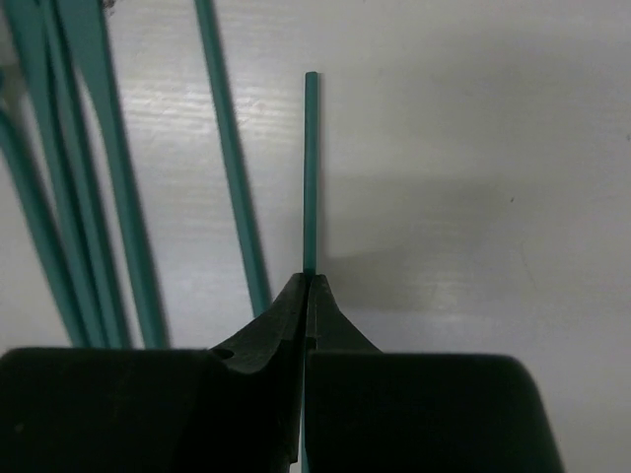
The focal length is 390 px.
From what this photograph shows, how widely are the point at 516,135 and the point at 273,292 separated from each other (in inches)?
4.30

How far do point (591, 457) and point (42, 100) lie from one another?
0.27m

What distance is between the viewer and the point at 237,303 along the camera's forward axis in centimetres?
16.1

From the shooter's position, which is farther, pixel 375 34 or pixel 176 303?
pixel 176 303

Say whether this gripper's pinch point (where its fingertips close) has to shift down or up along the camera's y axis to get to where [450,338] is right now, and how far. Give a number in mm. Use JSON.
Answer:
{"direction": "down", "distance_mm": 25}

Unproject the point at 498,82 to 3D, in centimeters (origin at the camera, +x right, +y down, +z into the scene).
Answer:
(6.0, -5.2, 13.2)

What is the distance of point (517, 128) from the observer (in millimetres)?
136

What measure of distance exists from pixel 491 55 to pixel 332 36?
54 mm

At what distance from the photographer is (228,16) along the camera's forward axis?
5.10 inches

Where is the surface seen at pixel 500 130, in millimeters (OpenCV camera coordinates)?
(63, -37, 137)

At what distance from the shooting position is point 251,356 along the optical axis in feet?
0.24

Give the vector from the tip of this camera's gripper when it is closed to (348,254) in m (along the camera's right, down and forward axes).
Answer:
(0.015, -0.011, 0.004)

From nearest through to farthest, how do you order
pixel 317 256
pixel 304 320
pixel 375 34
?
pixel 304 320, pixel 375 34, pixel 317 256

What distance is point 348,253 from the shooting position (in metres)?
0.15

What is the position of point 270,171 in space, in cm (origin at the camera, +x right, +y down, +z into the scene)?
(-2.0, -2.3, 14.5)

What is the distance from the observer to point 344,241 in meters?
0.15

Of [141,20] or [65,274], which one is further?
[65,274]

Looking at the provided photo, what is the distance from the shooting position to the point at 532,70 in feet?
0.43

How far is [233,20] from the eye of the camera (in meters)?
0.13

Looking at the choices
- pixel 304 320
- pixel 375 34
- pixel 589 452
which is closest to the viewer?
pixel 304 320

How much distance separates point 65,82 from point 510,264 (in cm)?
17.9

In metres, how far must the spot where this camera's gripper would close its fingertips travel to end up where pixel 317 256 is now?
0.01

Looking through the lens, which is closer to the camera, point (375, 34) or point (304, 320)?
point (304, 320)

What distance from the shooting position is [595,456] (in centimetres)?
17.6

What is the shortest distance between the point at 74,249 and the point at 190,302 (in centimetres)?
5.0

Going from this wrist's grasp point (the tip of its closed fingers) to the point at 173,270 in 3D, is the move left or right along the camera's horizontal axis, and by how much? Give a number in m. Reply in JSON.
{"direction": "left", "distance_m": 0.056}

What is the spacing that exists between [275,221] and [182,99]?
5.5 cm
